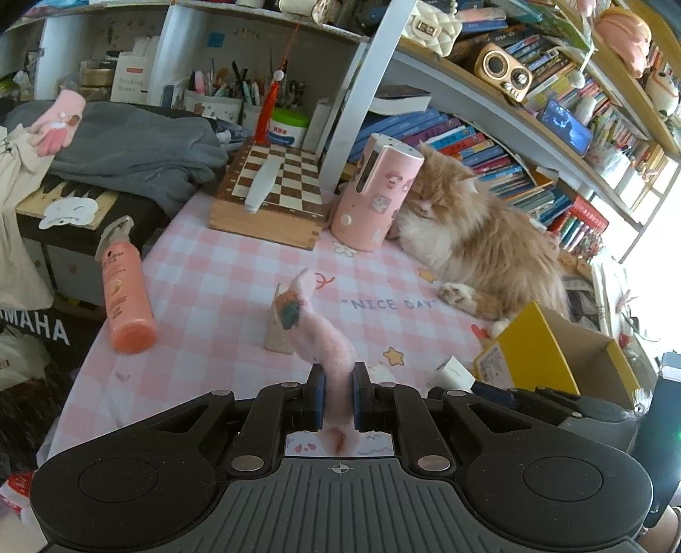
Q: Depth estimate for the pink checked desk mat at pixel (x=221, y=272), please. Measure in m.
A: It's 0.336 meters away.
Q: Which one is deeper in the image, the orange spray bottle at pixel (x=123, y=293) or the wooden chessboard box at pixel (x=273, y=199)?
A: The farther one is the wooden chessboard box.
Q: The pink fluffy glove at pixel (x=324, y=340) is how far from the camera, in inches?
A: It's 5.3 inches away.
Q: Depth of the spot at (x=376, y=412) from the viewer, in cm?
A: That's 9.4 centimeters.
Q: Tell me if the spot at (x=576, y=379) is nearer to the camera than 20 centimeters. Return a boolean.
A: false
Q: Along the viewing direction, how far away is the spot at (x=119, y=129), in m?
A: 0.365 meters or so.
